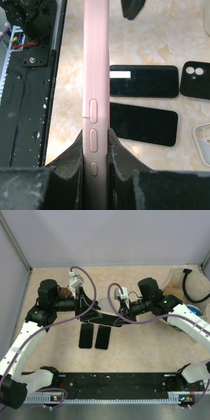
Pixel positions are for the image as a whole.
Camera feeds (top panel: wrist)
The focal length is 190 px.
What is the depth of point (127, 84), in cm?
39.8
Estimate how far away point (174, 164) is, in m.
0.344
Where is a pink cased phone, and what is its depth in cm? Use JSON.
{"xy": [96, 65], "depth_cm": 9.0}
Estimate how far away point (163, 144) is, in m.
0.350
